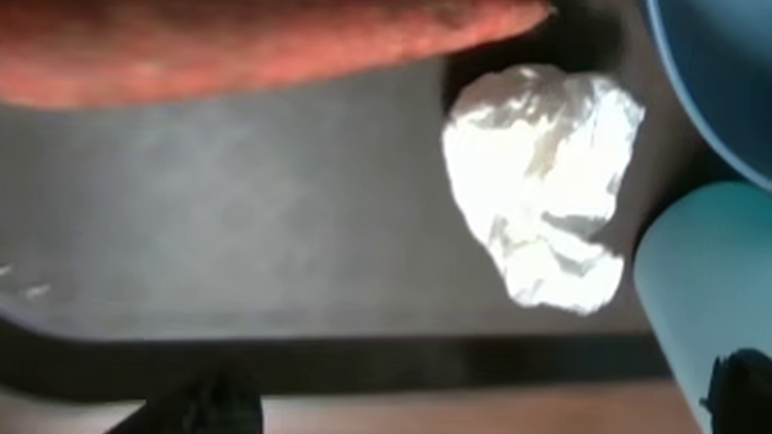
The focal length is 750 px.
Is the carrot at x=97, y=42 on the gripper's right or left side?
[A] left
[B] right
Answer:
A
Do the fingers need to come up or go down in the wrist cam's view to aim at the carrot?
[A] up
[B] down
Answer:
A
Camera distance of the carrot?
[A] 0.151 meters
[B] 0.065 meters
[C] 0.099 meters
[D] 0.042 meters
Answer:
A
